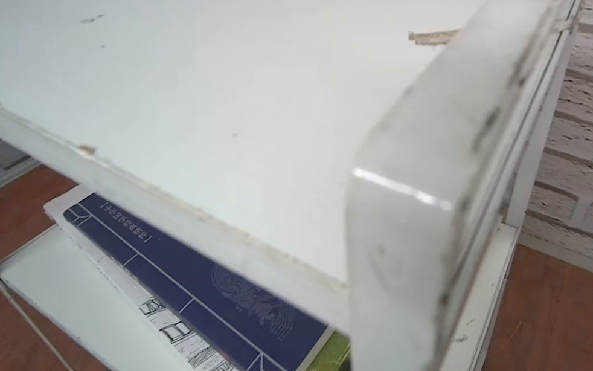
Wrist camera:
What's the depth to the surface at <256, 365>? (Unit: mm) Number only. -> 249
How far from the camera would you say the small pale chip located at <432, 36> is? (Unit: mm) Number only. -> 123
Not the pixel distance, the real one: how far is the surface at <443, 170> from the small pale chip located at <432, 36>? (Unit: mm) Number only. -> 94
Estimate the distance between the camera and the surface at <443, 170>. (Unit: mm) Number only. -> 45
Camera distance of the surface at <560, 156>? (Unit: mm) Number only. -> 410
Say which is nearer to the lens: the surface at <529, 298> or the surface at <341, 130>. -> surface at <341, 130>
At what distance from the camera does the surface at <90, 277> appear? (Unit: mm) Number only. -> 367
